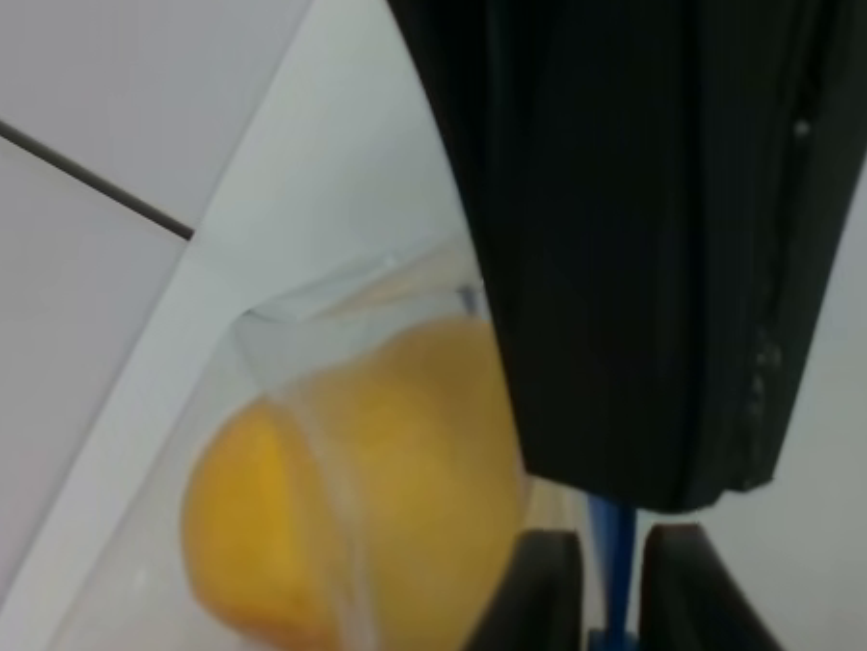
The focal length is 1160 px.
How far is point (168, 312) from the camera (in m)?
0.49
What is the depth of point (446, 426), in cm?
26.3
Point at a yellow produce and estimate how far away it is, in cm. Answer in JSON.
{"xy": [409, 511], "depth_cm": 25.3}
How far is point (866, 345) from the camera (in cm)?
26.2
